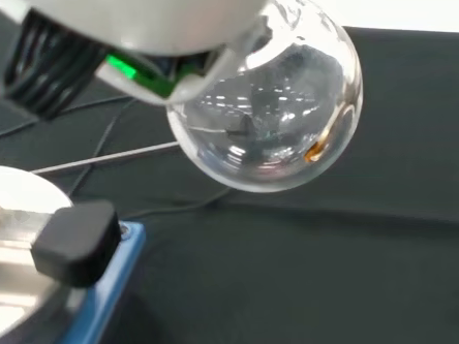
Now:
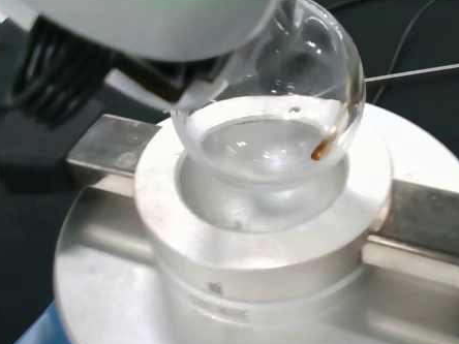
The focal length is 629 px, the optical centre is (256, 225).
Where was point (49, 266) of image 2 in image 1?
out of view
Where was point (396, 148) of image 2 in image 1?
[26, 195]
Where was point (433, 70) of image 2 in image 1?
[127, 154]
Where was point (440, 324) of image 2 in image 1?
[29, 290]
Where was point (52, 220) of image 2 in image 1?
out of view
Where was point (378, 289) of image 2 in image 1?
out of view
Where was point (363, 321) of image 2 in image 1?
out of view
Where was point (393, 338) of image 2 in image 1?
out of view
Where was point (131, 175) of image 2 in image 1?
out of view
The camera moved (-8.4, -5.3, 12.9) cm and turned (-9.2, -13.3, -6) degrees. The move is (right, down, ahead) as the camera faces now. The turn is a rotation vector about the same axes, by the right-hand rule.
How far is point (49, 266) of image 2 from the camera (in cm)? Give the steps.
Same point in image 1: out of view, so can't triangulate
Estimated depth ≈ 32.7 cm
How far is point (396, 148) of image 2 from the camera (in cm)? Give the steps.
Same point in image 1: (26, 195)
Lens distortion: small
With the camera's turn undone = (26, 195) rotated by (9.2, 13.3, 6) degrees = (187, 80)
Parallax in x = 187 - 396 = -209 px
Pixels from centre = 187 - 256 = -69 px
Depth = (focal length * move right - pixels from centre * move ahead) / parallax = (629 * (-8.4) - (-69) * 12.9) / (-209) = (-5283.6 - (-890.1)) / (-209) = -4393.5 / (-209) = 21.0 cm
